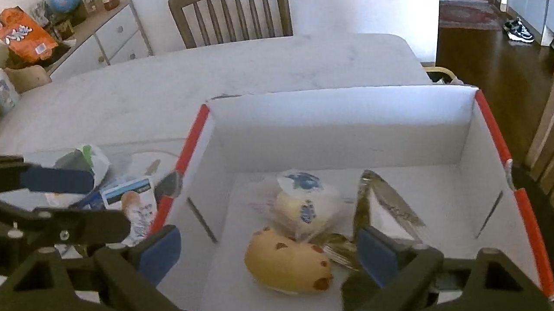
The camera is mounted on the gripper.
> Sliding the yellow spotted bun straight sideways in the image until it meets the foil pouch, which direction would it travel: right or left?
Right.
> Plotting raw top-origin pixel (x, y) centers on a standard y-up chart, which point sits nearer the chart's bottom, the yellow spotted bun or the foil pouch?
The foil pouch.
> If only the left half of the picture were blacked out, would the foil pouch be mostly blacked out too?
No.
